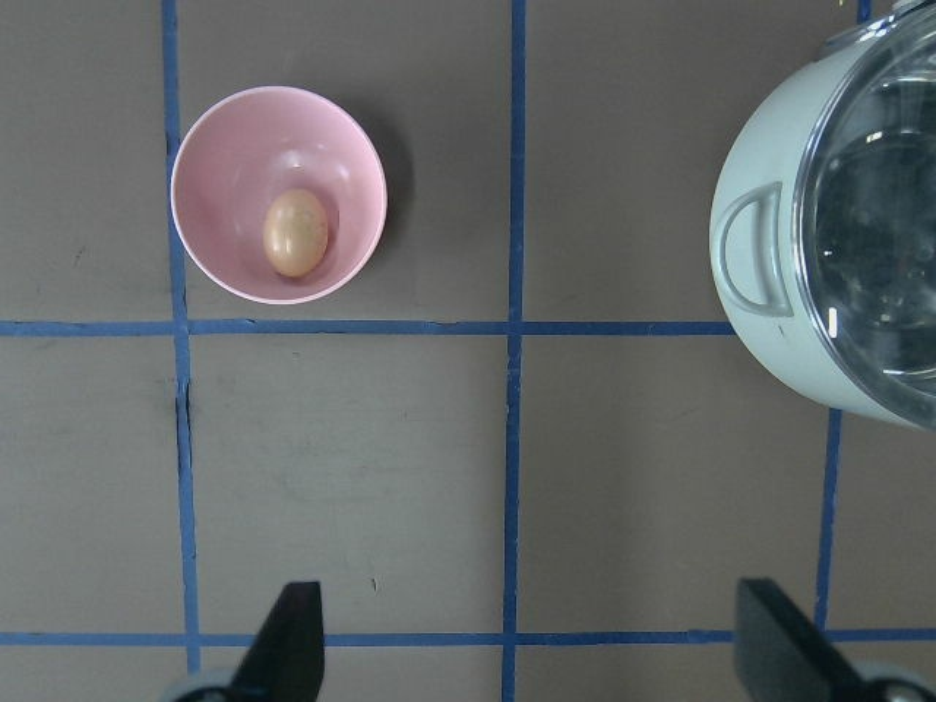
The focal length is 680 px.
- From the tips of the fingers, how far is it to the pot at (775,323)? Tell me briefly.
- 10.8 inches.
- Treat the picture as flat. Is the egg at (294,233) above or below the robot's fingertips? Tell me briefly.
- The egg at (294,233) appears above the robot's fingertips in the picture.
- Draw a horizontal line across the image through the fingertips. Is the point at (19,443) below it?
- No.
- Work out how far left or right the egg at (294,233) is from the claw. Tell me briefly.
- Roughly 5.1 inches left for the egg at (294,233).
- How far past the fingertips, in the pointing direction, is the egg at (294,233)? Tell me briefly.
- 11.6 inches from the fingertips.
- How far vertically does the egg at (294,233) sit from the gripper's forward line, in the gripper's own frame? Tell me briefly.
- Approximately 4.2 inches up.
